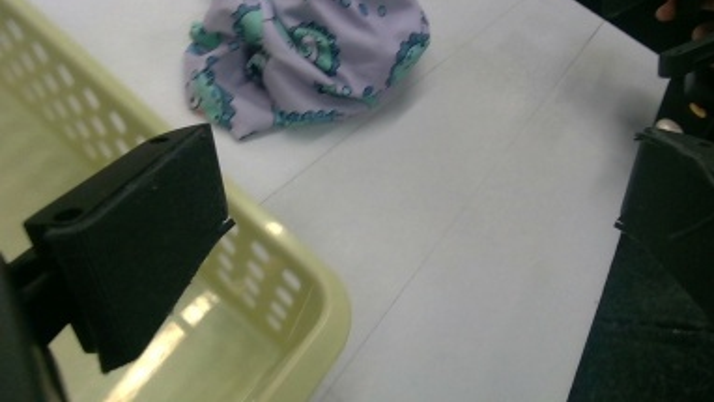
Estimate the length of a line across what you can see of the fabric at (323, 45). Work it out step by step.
Actual size ≈ 15.4 cm
Endpoints: (189, 45), (427, 45)
Apparent size = 427 - 189 = 238 px
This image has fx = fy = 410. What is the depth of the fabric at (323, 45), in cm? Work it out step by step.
Distance from the camera = focal length * actual size / apparent size = 410 * 15.4 / 238 = 26.5 cm
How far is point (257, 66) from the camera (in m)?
0.253
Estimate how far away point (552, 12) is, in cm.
49.7
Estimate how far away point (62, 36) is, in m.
0.154
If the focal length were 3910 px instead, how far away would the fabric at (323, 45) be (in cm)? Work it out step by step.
Distance from the camera = focal length * actual size / apparent size = 3910 * 15.4 / 238 = 253.0 cm
